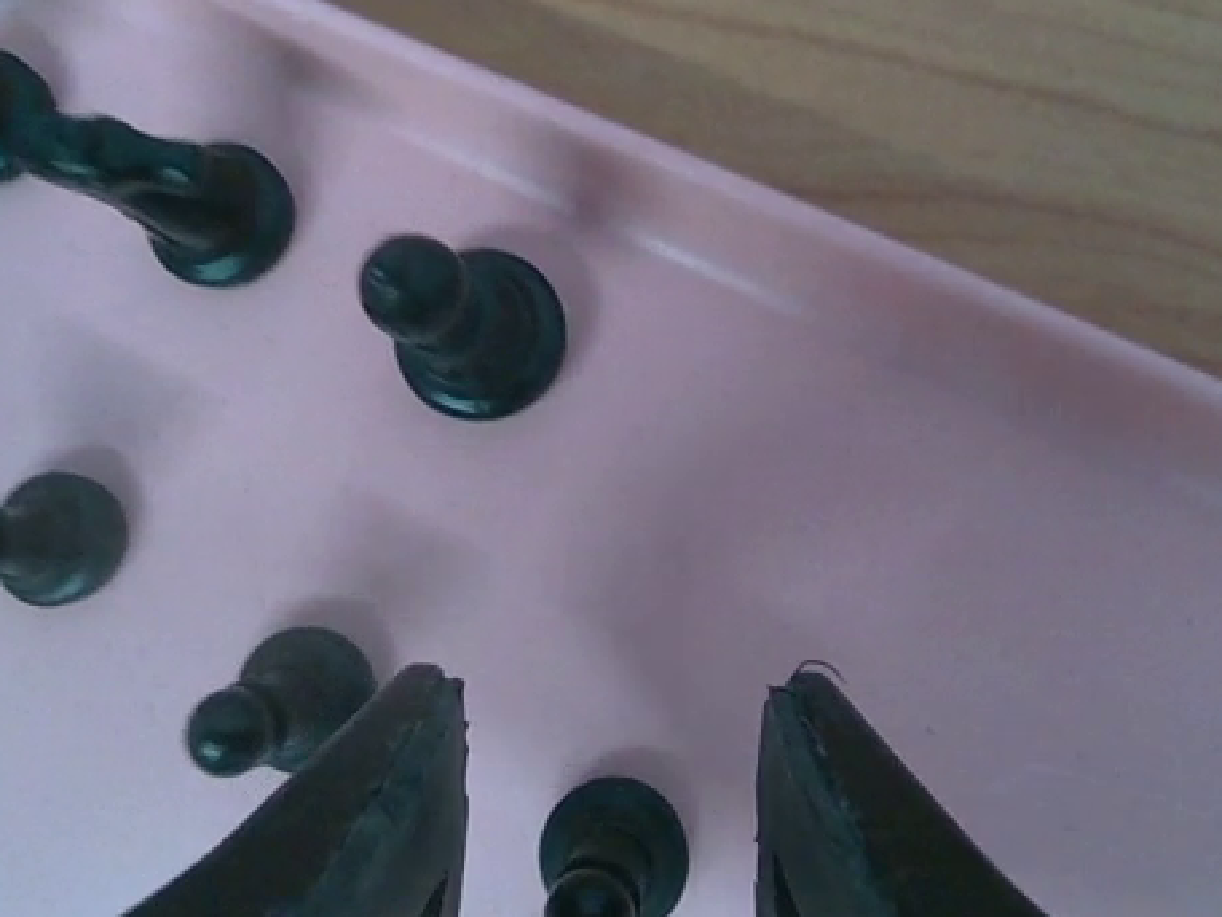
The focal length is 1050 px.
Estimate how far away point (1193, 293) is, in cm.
11.5
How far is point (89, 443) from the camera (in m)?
0.128
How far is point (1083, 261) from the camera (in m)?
0.117
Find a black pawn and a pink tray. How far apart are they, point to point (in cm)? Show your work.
Black pawn: at (475, 320), depth ≈ 10.3 cm
Pink tray: at (1148, 615), depth ≈ 10.8 cm
Offset across the image ≈ 7.5 cm
Depth offset = 10.8 - 10.3 = 0.5 cm
Distance = √(offset across the image² + depth offset²) = √(7.5² + 0.5²) = 7.5 cm
